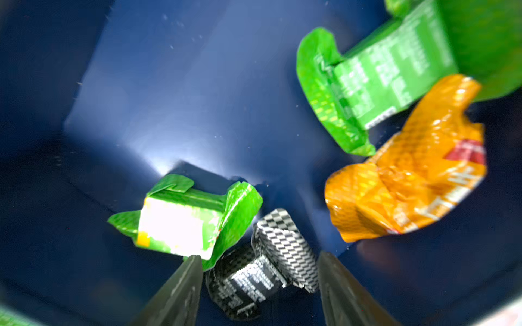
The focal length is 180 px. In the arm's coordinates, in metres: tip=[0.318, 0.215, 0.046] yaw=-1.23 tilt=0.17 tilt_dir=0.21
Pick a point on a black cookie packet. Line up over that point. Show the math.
Black cookie packet: pixel (285, 242)
Spot straight below the gripper: (258, 245)
Gap right in the picture ≈ 0.015 m
Gap up in the picture ≈ 0.004 m
Picture right, in the arm's axes = (cos(yaw), sin(yaw)) = (cos(-1.23), sin(-1.23)) = (0.334, -0.942)
Picture up, in the arm's axes = (-sin(yaw), cos(yaw)) = (0.942, 0.334)
Move = gap right * picture right + gap up * picture up = 0.015 * (0.334, -0.942) + 0.004 * (0.942, 0.334) = (0.009, -0.013) m
New position = tip + move = (0.318, 0.215) + (0.009, -0.013) = (0.327, 0.202) m
Distance to move = sqrt(0.009^2 + (-0.013)^2) = 0.016 m
Already lined up (within 0.02 m)? 0.016 < 0.02, so yes
